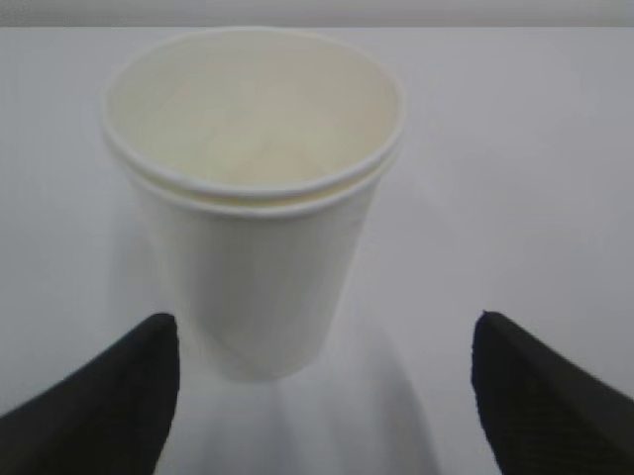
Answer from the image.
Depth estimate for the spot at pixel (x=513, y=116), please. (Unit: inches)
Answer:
roughly 11.6 in
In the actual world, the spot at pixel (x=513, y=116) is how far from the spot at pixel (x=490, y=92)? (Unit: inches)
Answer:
roughly 1.1 in
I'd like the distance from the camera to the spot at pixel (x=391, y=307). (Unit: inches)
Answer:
roughly 7.2 in
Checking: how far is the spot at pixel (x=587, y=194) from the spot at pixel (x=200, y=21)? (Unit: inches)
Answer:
roughly 11.1 in
